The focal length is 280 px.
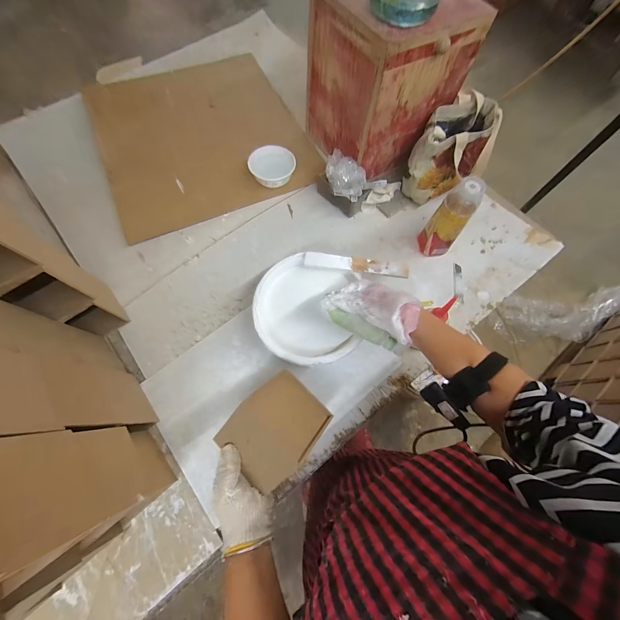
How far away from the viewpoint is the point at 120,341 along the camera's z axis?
0.595 metres

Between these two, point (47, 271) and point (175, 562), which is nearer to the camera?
point (47, 271)

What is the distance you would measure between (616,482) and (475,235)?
62.6cm

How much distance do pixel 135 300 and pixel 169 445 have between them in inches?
12.28

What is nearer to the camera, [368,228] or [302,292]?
[302,292]

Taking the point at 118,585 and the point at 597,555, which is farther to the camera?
the point at 118,585

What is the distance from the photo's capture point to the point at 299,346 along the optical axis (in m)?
0.518

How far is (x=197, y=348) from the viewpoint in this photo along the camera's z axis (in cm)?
56.6

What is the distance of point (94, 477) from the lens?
0.328m

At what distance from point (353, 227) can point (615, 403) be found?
97.7 centimetres

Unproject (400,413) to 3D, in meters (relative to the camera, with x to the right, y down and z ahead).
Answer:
(0.379, 0.436, 1.175)

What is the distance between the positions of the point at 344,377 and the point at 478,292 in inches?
14.36

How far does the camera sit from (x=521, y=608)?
156mm

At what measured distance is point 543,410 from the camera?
0.302 meters

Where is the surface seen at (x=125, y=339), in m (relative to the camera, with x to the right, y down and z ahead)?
(-0.394, 0.064, 0.598)

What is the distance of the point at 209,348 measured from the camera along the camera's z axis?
0.570 metres

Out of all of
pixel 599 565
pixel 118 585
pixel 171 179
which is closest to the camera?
pixel 599 565

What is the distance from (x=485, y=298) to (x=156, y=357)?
2.367 ft

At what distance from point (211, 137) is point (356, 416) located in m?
0.810

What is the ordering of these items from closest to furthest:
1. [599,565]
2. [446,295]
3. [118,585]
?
[599,565] < [118,585] < [446,295]

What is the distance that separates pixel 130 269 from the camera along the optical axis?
2.061 ft

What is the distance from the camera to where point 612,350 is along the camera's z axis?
99.3 cm

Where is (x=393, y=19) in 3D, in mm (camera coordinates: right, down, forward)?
(137, -476, 457)
